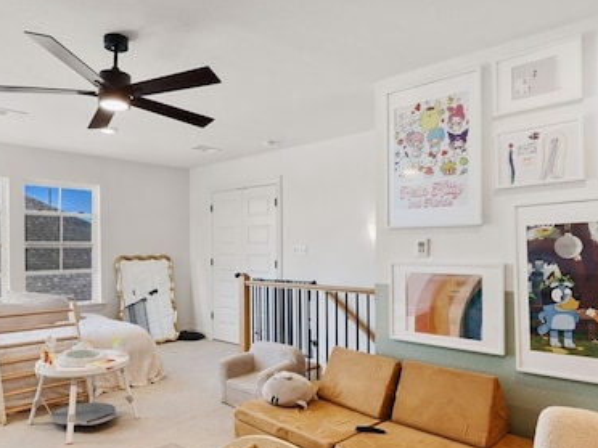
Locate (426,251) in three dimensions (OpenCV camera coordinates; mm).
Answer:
(868, 198, 3159)

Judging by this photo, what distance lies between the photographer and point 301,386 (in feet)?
9.99

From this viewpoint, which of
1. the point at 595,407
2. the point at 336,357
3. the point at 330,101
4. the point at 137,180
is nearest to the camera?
the point at 595,407

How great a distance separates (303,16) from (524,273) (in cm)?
195

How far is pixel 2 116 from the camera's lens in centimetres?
404

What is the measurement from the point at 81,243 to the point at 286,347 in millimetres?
3541

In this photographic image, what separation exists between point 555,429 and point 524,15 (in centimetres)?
210

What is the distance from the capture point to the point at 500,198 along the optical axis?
9.47 feet

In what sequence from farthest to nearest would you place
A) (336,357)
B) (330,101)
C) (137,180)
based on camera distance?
(137,180) > (330,101) > (336,357)

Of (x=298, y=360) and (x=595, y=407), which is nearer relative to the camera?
(x=595, y=407)

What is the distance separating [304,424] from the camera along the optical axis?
8.98ft

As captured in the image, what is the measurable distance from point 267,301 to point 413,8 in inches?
136

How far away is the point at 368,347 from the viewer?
15.1 feet

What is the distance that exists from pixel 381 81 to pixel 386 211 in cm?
98

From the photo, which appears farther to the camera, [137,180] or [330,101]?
[137,180]

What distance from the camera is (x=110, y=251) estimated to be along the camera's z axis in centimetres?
601

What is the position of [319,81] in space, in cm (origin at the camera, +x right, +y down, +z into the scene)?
(14, -107, 347)

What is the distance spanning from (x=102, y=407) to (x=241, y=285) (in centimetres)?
186

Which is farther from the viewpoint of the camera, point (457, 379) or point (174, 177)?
point (174, 177)

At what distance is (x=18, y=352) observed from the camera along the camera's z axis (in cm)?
371

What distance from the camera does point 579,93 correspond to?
2.63 metres

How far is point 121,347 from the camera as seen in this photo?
4.26m

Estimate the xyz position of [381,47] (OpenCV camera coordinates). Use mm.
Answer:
(502, -1095, 2905)
